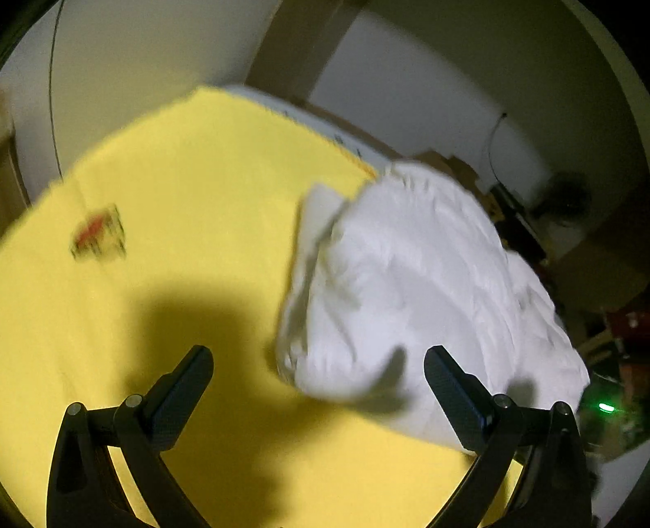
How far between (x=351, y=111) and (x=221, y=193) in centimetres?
156.2

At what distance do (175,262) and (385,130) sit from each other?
1669mm

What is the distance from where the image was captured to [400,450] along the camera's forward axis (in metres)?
0.166

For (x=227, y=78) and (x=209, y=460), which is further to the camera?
(x=227, y=78)

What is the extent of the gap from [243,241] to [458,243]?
219 millimetres

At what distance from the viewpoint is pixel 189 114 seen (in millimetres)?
271

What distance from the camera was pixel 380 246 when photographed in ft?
0.590

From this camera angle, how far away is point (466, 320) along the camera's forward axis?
184 millimetres

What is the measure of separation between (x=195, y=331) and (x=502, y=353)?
0.272 meters

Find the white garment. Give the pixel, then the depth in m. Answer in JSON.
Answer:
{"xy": [426, 277], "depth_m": 0.188}

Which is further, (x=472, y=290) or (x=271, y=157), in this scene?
(x=271, y=157)

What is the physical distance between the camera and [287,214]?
0.252 m

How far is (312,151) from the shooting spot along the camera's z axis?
0.346 meters

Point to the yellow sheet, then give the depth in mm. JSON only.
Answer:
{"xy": [168, 170], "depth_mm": 208}

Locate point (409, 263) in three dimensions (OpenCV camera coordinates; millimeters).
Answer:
(65, 0, 186)

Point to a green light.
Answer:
[605,407]

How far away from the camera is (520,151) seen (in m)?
1.234

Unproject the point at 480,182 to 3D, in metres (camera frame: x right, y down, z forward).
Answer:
(1.137, -0.603, 1.519)

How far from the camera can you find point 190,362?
8.2cm

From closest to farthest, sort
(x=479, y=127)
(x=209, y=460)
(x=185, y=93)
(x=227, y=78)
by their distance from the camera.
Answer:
(x=209, y=460), (x=185, y=93), (x=227, y=78), (x=479, y=127)
